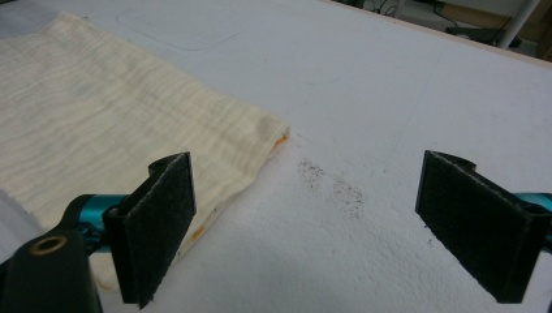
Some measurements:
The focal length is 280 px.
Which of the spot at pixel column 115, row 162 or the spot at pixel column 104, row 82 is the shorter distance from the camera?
the spot at pixel column 115, row 162
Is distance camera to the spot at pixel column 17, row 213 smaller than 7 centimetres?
nope
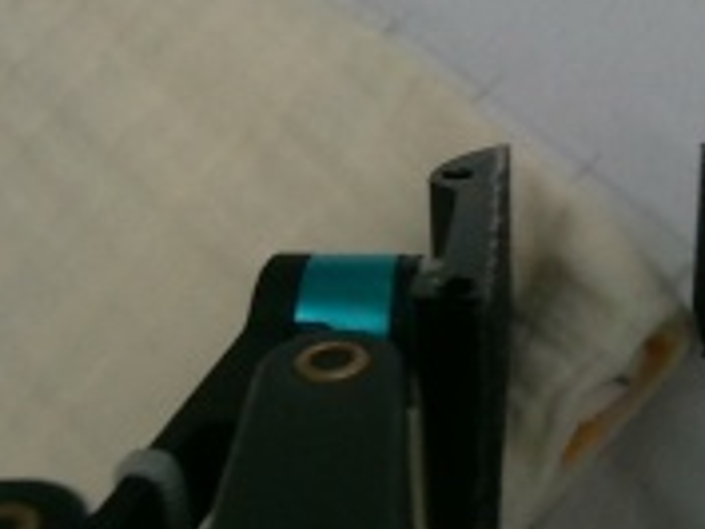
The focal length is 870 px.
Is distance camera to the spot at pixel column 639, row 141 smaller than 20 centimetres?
yep
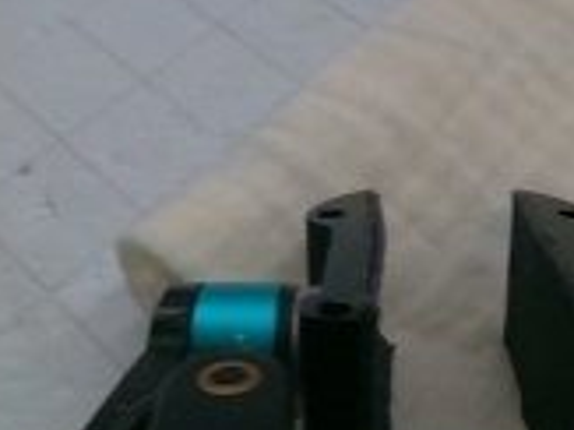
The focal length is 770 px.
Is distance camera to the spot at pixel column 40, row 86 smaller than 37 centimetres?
yep
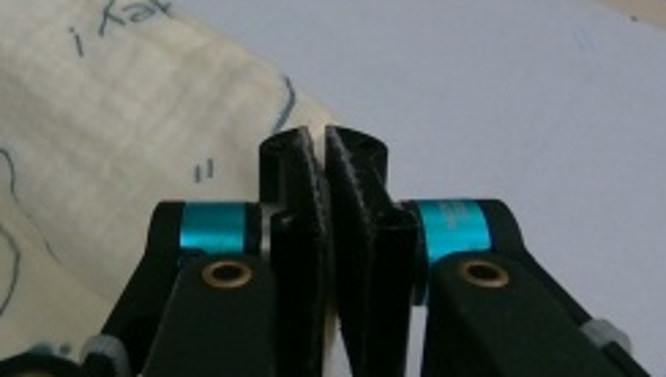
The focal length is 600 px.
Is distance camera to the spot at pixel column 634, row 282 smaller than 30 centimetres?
yep
